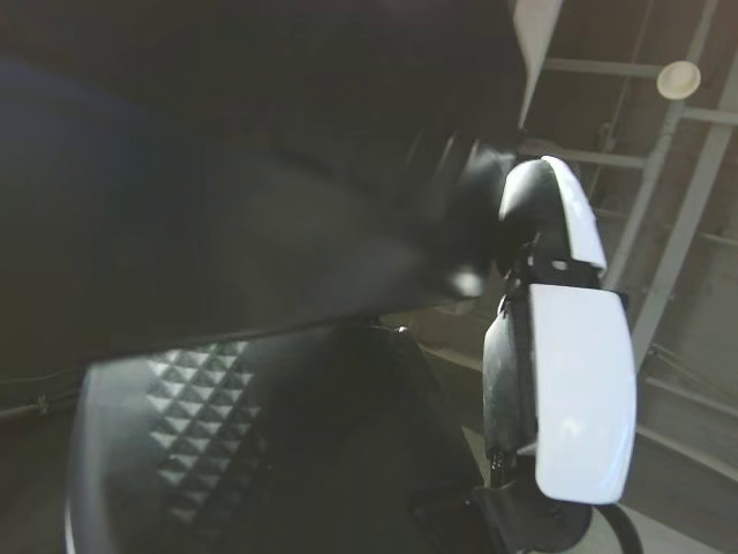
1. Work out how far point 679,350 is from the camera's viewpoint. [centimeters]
208 cm.
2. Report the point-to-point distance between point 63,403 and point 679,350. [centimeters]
261 cm.
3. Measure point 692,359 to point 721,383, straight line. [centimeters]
19 cm.
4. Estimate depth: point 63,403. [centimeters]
54 cm.
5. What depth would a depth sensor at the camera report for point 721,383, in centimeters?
202 cm.
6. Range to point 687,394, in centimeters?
210 cm.
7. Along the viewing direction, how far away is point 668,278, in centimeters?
195 cm.
